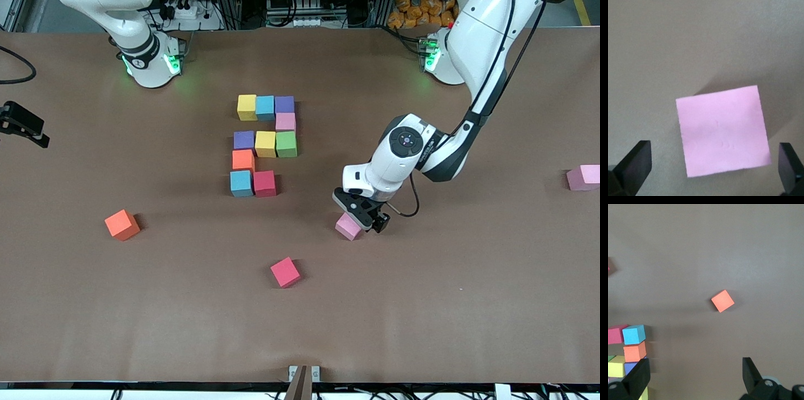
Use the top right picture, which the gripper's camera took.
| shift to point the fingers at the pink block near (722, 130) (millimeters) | right 6; up 18 |
